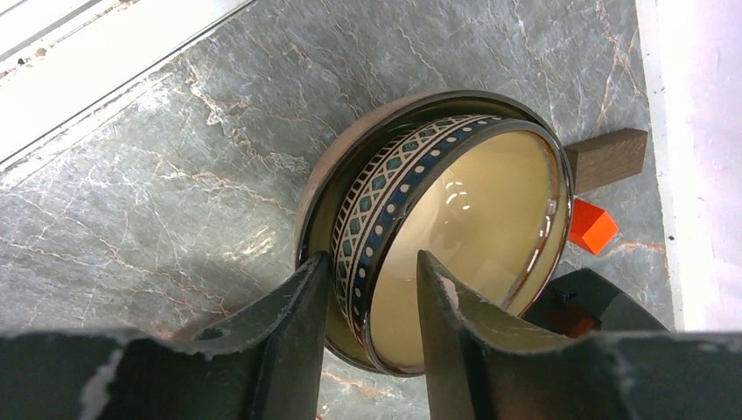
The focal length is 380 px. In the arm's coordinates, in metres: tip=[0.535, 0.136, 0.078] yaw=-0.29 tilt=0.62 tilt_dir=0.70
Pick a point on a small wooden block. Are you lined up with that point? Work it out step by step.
Small wooden block: at (606, 157)
Where the gripper would land if it went straight down: (330, 206)
Gap right in the image ≈ 0.180 m
Gap up in the image ≈ 0.014 m
Image right, in the arm's axes = (cos(yaw), sin(yaw)) = (cos(-0.29), sin(-0.29)) = (0.958, -0.286)
Image up, in the arm's axes = (-sin(yaw), cos(yaw)) = (0.286, 0.958)
Move = gap right × image right + gap up × image up = 0.180 × (0.958, -0.286) + 0.014 × (0.286, 0.958) = (0.176, -0.038) m
New position = tip + move = (0.535, 0.136) + (0.176, -0.038) = (0.711, 0.098) m
Length of the move = √(0.176² + (-0.038)²) = 0.180 m
Lined up (within 0.02 m)? 0.180 ≥ 0.02, so no
